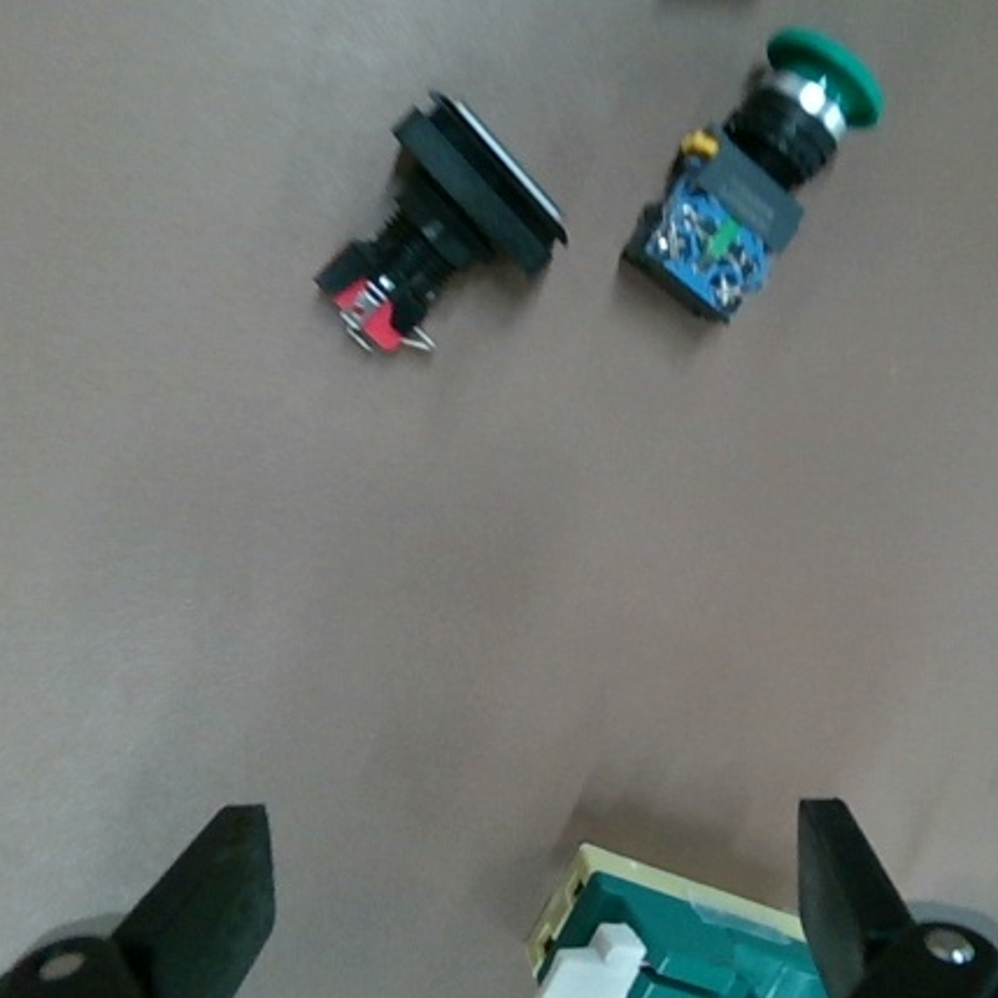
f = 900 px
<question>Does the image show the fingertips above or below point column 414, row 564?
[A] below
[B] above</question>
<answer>[A] below</answer>
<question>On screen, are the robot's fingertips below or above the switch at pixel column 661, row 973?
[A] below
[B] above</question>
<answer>[B] above</answer>
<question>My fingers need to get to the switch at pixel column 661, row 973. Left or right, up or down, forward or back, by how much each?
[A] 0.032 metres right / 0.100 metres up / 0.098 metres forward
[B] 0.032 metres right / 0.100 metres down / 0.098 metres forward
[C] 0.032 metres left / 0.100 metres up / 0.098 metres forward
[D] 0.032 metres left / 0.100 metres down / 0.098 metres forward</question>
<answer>[B] 0.032 metres right / 0.100 metres down / 0.098 metres forward</answer>
